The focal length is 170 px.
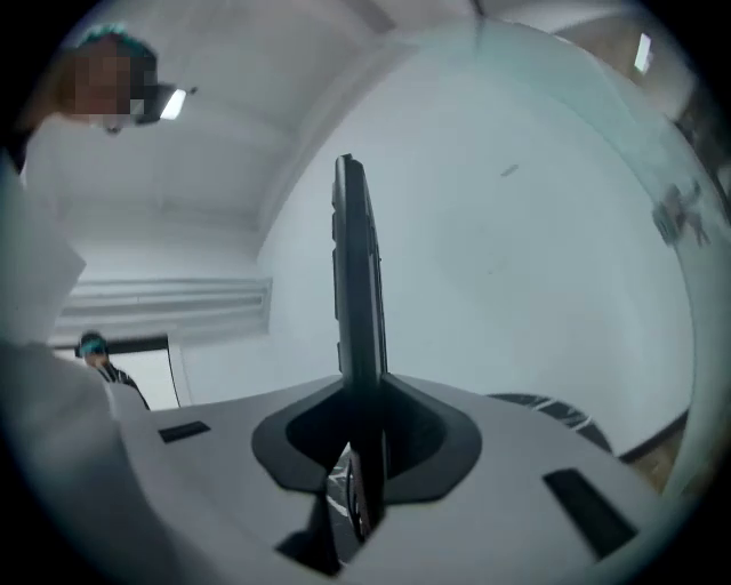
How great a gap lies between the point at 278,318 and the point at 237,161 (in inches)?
75.44

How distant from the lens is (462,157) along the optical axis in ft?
1.863

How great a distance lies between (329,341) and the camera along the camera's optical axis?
1096 millimetres

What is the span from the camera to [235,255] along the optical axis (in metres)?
1.826

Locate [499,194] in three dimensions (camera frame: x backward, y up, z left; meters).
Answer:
(-0.504, 0.354, -0.484)

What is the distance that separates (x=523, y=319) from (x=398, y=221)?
2.148 ft

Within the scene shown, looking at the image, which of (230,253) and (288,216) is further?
(230,253)

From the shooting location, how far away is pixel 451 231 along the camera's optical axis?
0.628 metres

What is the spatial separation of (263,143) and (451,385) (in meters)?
2.738

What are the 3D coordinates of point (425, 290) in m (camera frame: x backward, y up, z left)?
(-0.707, -0.004, -0.236)

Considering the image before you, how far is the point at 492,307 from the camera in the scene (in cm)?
54.7

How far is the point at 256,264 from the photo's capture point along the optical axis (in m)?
1.968

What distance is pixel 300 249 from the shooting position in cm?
128.0

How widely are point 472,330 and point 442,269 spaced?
26.7 centimetres

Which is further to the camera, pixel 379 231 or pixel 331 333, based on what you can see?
pixel 331 333

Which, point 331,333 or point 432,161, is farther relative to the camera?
point 331,333

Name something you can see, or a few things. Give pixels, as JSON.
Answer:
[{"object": "keyboard", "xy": [353, 274]}]

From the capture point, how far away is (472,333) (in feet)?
1.942
